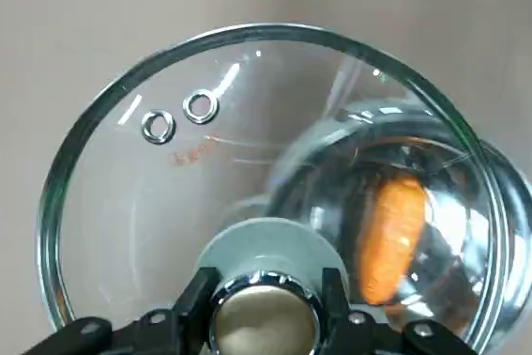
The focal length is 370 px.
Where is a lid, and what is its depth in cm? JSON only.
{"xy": [144, 189], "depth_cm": 23.4}
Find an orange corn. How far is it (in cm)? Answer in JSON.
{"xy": [388, 243], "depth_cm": 24.5}
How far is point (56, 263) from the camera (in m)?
0.189
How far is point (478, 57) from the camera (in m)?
0.408
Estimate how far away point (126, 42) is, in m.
0.404
